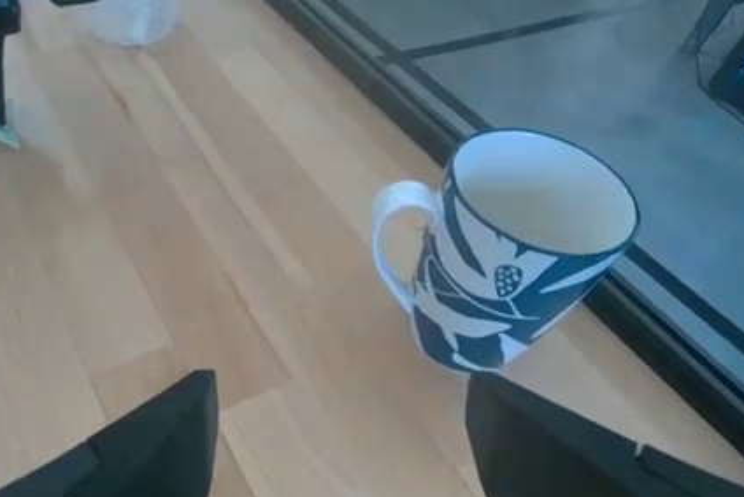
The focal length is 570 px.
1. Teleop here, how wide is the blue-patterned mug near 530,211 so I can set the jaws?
120 mm
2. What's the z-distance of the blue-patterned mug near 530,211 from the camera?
295 mm
